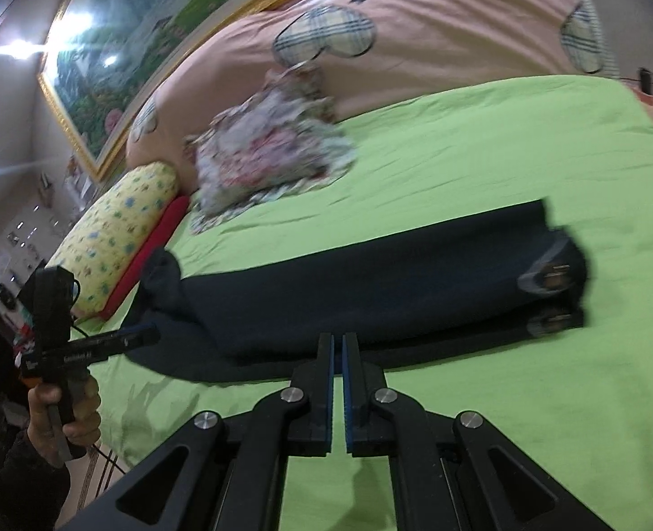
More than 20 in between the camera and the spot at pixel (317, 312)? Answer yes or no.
No
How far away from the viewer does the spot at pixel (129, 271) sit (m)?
0.648 m
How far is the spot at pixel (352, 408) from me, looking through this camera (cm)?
7.3 cm
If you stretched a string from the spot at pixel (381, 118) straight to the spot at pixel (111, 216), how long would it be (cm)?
75.3 cm
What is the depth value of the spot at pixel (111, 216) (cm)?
61.4 cm
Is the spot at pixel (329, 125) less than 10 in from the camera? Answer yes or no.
No
